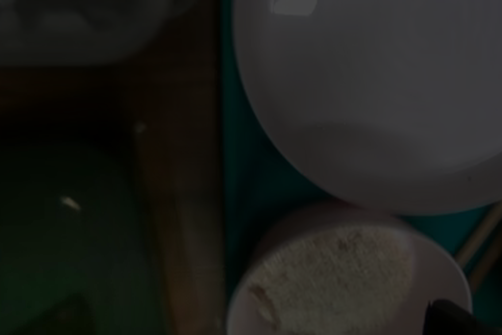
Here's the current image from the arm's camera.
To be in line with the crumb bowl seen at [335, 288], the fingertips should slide 4.2 cm right.
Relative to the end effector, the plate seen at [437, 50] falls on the right.
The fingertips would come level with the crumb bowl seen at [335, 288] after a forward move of 12.1 cm.
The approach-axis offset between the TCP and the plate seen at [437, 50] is 13.6 cm.
